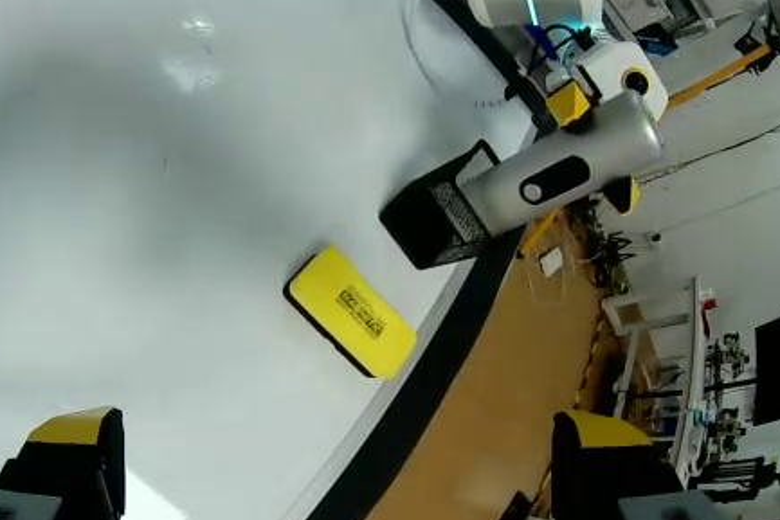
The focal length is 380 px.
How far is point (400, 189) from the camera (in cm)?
37.8
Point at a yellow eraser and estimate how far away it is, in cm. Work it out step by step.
Position in the image: (332, 294)
Edges: (331, 339), (377, 293)
Size in the image = sqrt((377 - 331)**2 + (339 - 293)**2) = 65 px
Physical size ~ 5.2 cm
Distance from the camera = focal length * physical size / size in the image = 380 * 5.2 / 65 = 30.4 cm
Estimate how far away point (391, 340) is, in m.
0.30
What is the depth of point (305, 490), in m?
0.26
